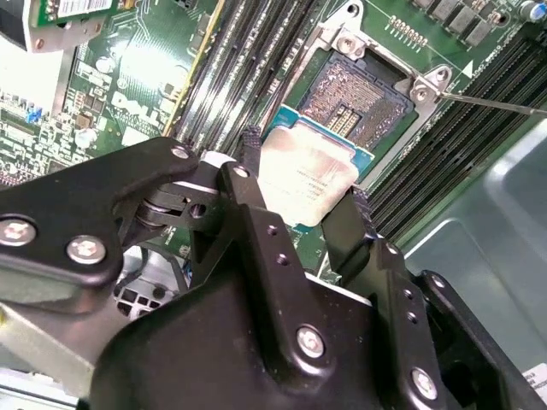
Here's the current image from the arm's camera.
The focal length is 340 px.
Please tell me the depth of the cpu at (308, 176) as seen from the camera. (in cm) 14.2
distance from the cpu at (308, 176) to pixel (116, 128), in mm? 118
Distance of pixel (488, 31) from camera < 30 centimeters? Yep
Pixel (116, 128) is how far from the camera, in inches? 7.5
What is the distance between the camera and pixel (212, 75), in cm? 16.9
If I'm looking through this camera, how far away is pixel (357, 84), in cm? 16.9
